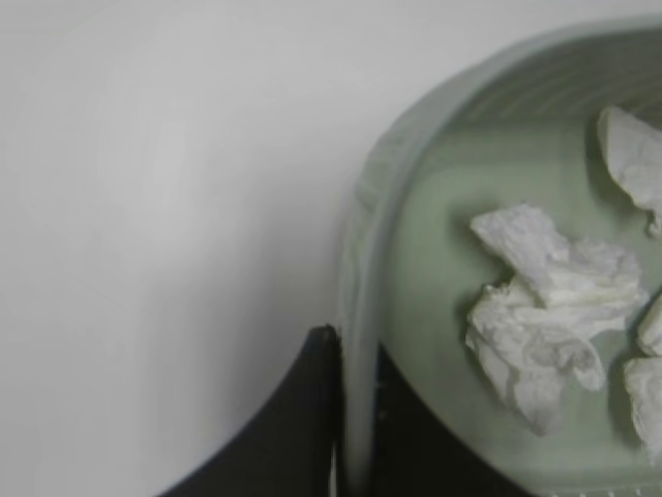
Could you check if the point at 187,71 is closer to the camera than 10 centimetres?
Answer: No.
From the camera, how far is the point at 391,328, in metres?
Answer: 0.183 metres.
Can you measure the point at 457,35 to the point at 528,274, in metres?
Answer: 0.102 metres.
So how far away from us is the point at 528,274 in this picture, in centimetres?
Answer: 17.3 centimetres.
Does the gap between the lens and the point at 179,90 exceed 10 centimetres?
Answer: Yes.
